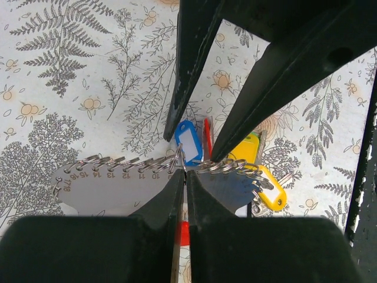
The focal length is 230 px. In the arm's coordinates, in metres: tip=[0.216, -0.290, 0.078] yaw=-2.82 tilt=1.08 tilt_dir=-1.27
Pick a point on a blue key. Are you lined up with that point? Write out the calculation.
Blue key: at (190, 142)
Where the gripper would land if lowered straight down: (182, 179)
Gap right in the image: about 0.006 m
Gap up in the image: about 0.031 m
Image right, in the arm's axes = (cos(yaw), sin(yaw)) = (cos(-2.82), sin(-2.82)) = (-0.949, -0.316)
Image up, in the arm's axes = (-sin(yaw), cos(yaw)) = (0.316, -0.949)
Move = gap right * image right + gap up * image up = 0.006 * (-0.949, -0.316) + 0.031 * (0.316, -0.949) = (0.004, -0.031) m
Goal = tip + move = (0.216, -0.290) + (0.004, -0.031) = (0.220, -0.321) m
Length of the move = sqrt(0.004^2 + (-0.031)^2) = 0.031 m
Lined up (within 0.02 m)? 0.031 >= 0.02, so no
